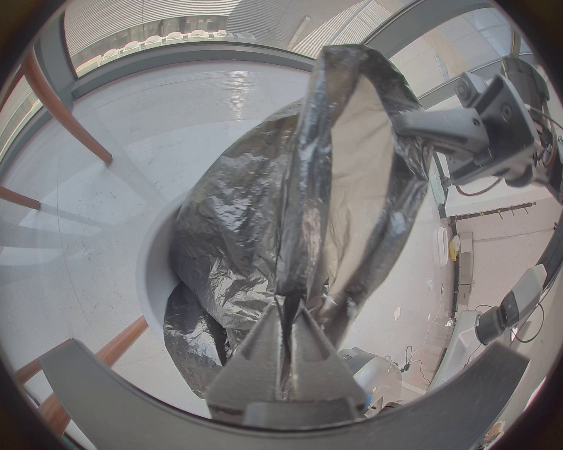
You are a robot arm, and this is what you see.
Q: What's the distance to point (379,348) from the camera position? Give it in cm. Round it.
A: ~61 cm
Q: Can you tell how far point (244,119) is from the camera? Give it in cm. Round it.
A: ~43 cm
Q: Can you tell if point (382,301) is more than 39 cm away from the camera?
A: yes
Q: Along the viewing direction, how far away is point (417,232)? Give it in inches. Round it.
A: ~36 in
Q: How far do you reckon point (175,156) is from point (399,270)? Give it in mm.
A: ~1127 mm
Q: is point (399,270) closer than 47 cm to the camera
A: no
